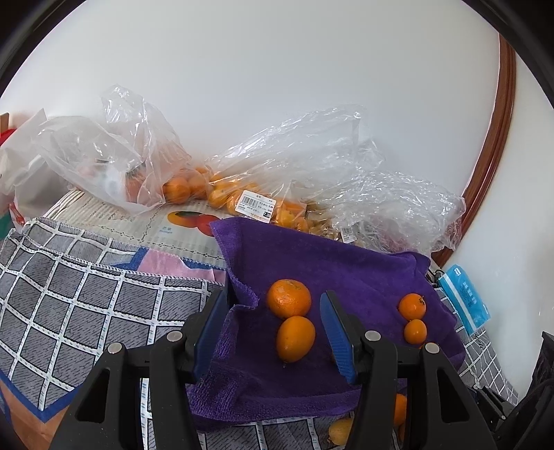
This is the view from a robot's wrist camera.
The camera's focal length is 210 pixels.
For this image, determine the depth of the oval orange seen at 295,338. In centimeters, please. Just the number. 15.3
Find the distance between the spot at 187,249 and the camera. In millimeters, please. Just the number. 231
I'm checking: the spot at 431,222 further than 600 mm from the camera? No.
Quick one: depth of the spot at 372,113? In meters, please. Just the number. 0.337
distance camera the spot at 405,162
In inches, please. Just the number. 15.9
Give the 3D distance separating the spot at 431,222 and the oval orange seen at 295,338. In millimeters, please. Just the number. 319
